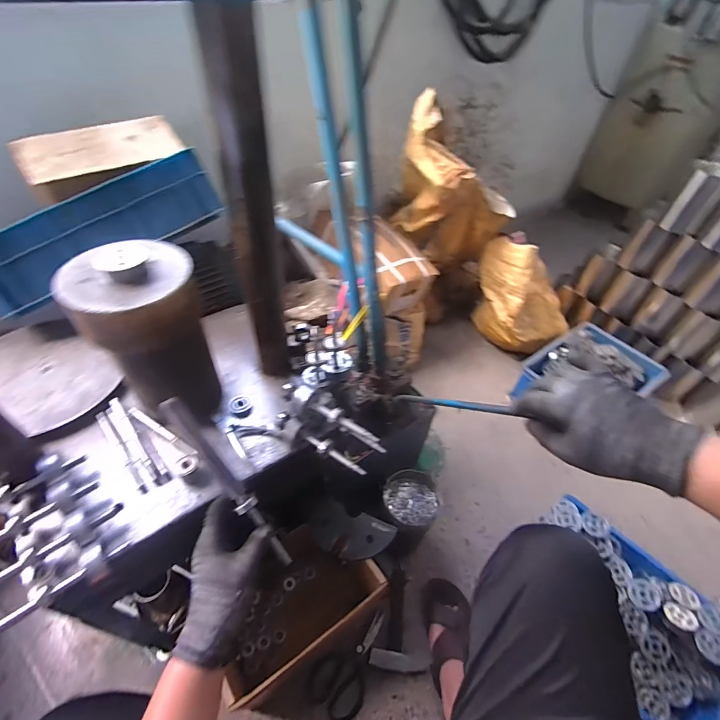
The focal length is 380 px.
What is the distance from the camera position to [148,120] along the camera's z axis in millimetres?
741

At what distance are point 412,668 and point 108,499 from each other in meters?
0.669

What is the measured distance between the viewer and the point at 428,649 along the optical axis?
77.3cm

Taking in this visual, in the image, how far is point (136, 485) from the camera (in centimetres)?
54.7

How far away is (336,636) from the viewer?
76.3 cm

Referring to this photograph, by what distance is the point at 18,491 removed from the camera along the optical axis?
0.500 meters

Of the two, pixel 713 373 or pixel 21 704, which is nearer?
pixel 21 704

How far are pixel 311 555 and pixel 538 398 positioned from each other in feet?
2.252

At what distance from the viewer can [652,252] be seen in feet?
4.233

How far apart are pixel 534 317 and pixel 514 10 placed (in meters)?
0.972

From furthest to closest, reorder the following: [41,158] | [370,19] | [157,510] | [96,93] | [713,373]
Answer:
[713,373] > [370,19] > [96,93] > [41,158] > [157,510]

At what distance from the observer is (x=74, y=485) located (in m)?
0.519

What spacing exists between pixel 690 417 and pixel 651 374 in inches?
9.10

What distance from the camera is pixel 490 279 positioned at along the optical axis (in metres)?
1.307

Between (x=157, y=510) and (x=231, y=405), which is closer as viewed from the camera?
(x=157, y=510)

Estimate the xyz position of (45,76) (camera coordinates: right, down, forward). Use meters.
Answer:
(-0.715, -0.639, 0.900)

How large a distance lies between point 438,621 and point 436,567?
0.118m

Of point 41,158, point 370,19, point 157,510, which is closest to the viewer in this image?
point 157,510

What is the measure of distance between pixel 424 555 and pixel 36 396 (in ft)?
2.824

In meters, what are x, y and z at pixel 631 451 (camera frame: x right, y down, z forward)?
(0.232, 0.079, 0.321)

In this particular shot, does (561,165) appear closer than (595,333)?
No

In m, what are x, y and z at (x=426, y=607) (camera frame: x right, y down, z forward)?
(0.151, 0.566, 0.834)

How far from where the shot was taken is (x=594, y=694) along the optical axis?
0.382m
